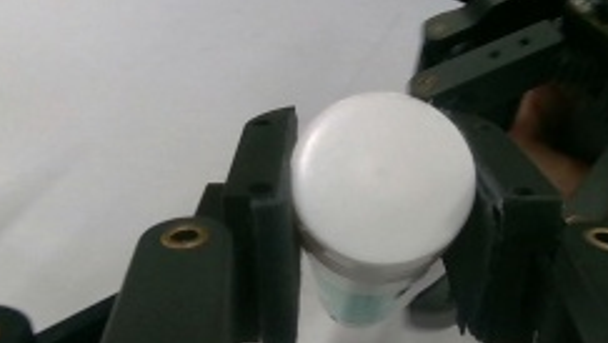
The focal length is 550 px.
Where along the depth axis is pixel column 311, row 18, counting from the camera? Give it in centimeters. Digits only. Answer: 38.7
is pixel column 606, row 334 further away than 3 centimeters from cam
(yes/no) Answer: Yes
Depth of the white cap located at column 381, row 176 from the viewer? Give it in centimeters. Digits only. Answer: 9.3
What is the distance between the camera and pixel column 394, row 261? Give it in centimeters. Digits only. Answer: 8.8
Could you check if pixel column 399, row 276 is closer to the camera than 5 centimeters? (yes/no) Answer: No
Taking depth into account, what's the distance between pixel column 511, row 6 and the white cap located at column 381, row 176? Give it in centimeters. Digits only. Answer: 11.3
